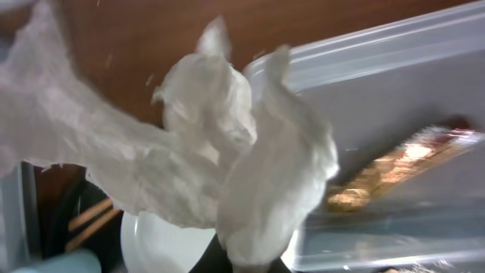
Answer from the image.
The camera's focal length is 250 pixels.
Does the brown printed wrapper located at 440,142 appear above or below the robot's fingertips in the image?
In the image, the brown printed wrapper located at 440,142 is above the robot's fingertips.
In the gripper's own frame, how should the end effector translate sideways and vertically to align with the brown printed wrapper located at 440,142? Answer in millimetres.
You'd move 211 mm right and 43 mm down.
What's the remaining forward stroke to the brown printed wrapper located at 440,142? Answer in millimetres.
Still 161 mm.
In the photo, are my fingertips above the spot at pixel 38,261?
Yes.
